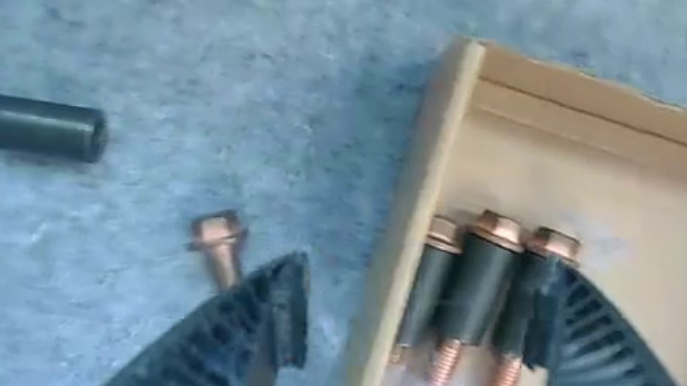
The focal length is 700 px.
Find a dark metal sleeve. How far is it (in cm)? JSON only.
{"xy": [14, 124], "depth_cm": 22.3}
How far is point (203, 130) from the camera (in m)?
0.243
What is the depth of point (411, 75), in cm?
25.1
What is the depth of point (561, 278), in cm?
11.8
